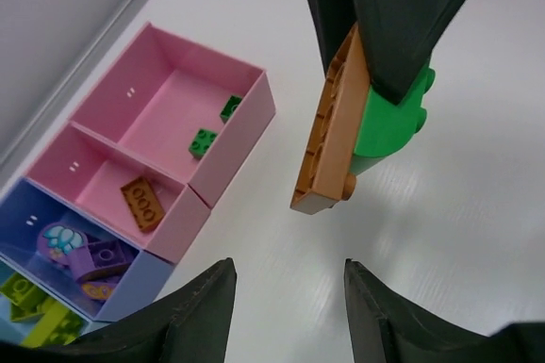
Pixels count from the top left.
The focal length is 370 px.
Would it be accurate to say the green lego @ x=388, y=126 is farther from the camera than the purple brick @ x=104, y=258? Answer: no
Would the green lego @ x=388, y=126 be cut away before the middle if you cropped the photo bit by bit from its left side? Answer: no
To shift the view from the purple brick @ x=104, y=258 toward the green lego @ x=388, y=126, should the camera pan right or left? Answer: right
Starting a slow downward pan at the top of the picture, which would a viewer see before the other: the green lego @ x=388, y=126 or the purple brick @ x=104, y=258? Answer: the green lego
Which side, right or left, should the arm veer to avoid clipping the purple brick @ x=104, y=258? Answer: right
